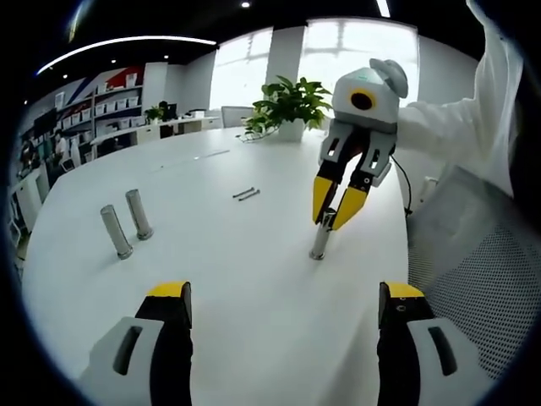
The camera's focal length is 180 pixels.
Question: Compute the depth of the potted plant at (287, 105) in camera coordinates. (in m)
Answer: 0.78

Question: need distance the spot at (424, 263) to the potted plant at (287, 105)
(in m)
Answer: 0.85

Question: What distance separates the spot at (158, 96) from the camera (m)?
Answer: 3.44

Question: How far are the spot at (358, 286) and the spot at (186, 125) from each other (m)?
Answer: 3.92

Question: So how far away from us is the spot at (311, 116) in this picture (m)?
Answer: 0.81

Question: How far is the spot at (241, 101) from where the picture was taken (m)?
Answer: 3.10

